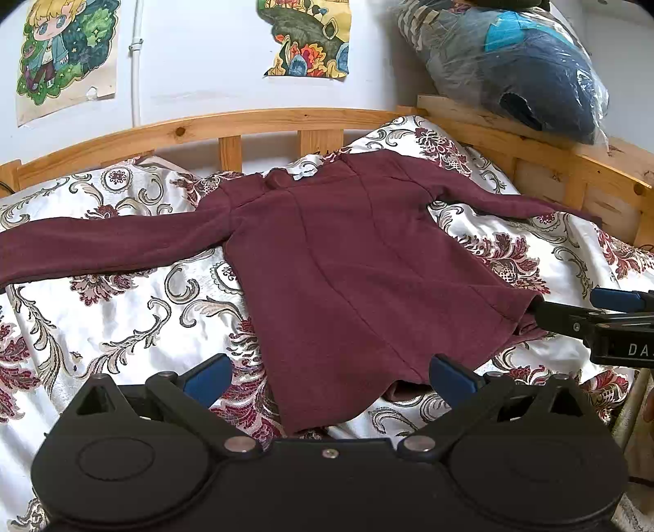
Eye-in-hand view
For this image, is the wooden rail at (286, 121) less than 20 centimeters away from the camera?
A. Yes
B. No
B. No
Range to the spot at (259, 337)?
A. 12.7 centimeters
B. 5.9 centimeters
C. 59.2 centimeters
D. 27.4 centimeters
D. 27.4 centimeters
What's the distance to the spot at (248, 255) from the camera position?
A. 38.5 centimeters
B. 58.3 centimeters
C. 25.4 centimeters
A. 38.5 centimeters
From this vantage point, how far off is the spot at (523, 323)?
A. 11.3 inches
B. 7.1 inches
A. 11.3 inches
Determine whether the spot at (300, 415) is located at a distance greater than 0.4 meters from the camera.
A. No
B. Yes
A. No
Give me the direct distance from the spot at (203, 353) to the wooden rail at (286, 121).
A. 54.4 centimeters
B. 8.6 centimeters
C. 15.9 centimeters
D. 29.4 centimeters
A. 54.4 centimeters
